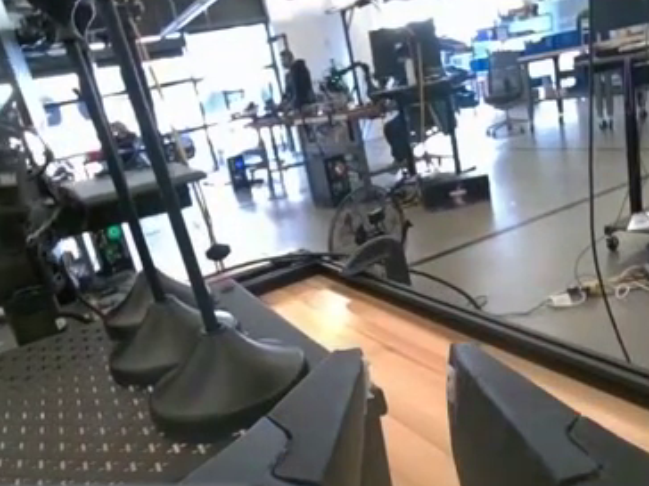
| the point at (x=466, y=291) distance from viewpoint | 9.8 ft |
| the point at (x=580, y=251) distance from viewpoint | 10.3 ft |
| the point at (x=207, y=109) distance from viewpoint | 17.0 ft |
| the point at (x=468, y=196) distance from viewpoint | 15.5 ft |
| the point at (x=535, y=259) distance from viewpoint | 10.5 ft |
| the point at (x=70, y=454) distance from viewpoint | 0.8 ft |
